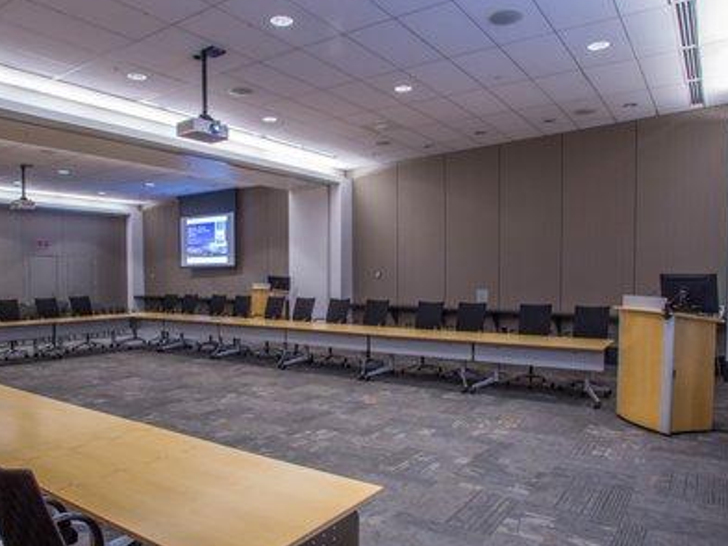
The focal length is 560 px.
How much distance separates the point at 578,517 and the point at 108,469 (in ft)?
8.20

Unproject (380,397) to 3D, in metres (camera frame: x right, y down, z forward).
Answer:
(0.18, 1.38, 6.10)

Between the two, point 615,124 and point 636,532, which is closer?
point 636,532

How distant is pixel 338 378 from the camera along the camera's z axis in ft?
23.7

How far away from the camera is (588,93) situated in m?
6.44

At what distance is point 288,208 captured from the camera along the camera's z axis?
37.8 ft

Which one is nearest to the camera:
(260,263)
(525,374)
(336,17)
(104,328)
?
(336,17)

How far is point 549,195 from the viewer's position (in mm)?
8546

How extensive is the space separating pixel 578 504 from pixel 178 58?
479cm

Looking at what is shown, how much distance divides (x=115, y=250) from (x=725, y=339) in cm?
1362

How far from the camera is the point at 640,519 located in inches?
121

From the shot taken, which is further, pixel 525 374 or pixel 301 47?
pixel 525 374

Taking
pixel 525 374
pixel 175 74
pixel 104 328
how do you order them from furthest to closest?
1. pixel 104 328
2. pixel 525 374
3. pixel 175 74

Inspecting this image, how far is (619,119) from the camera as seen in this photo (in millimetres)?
7668

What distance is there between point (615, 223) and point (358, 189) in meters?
4.58

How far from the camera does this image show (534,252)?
8.68 m

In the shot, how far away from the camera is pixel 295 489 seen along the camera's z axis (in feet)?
6.00

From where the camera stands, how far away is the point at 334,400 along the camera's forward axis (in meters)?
5.92

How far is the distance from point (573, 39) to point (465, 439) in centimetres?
346

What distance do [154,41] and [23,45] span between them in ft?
3.79

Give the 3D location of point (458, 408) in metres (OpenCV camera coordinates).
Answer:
(0.95, 1.37, 5.60)

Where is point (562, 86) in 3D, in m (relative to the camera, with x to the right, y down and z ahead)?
(2.08, -1.95, 6.14)
